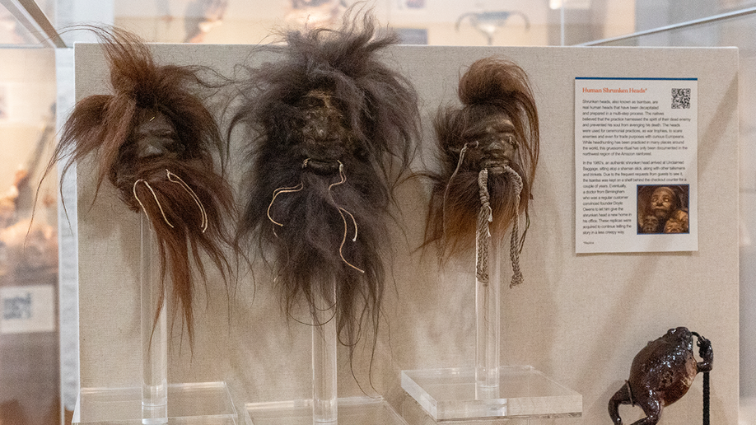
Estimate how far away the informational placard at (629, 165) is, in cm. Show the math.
Edges: (636, 78), (636, 252)
Real size ≈ 35.2 cm
Apparent size = 252 - 78 = 174 px
Focal length ≈ 660 px
Distance from the camera = focal length × real size / apparent size = 660 × 35.2 / 174 = 133.5 cm
